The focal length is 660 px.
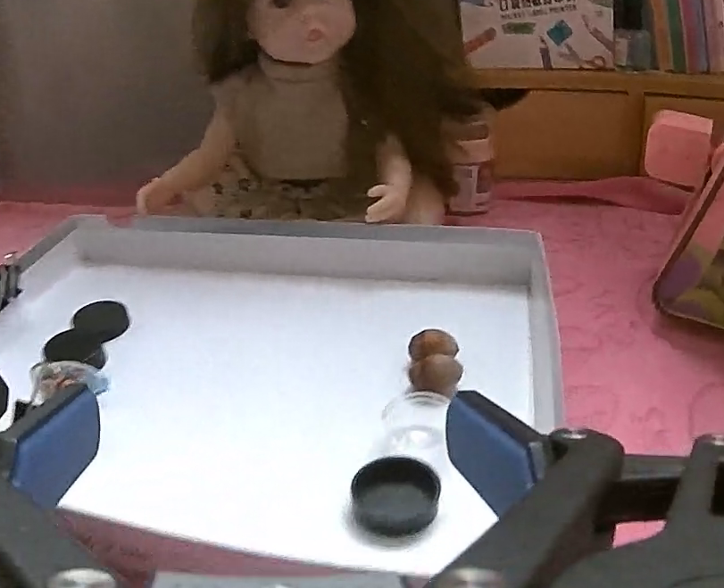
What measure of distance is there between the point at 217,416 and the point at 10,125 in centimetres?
39.7

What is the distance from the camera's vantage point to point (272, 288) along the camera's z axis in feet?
1.281

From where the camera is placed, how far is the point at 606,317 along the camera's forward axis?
1.159ft

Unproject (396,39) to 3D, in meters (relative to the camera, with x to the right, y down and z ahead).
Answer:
(0.025, -0.160, 0.400)

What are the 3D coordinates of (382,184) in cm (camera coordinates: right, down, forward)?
(1.3, -6.8, 40.9)

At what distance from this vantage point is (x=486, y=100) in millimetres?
475

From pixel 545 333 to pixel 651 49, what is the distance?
28.2 centimetres

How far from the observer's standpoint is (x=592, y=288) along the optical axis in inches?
14.89

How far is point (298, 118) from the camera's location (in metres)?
0.422

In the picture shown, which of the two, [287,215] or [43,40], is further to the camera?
[43,40]

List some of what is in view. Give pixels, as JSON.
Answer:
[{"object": "clear vial", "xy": [411, 412]}]

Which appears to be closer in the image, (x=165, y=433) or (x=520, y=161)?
(x=165, y=433)

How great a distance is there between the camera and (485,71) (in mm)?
467

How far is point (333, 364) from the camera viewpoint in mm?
328

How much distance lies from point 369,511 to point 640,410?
0.450ft

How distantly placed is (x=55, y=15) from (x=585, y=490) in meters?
0.565

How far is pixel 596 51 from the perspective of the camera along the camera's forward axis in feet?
1.486

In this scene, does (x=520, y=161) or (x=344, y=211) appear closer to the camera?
(x=344, y=211)
